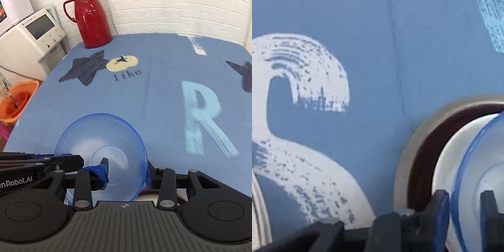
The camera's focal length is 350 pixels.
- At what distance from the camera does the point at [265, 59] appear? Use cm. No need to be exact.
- 26cm
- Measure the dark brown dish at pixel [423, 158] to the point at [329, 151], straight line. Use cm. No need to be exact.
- 8cm
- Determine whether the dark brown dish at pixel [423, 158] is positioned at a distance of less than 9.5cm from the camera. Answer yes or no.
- no
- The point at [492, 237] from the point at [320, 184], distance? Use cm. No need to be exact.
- 15cm
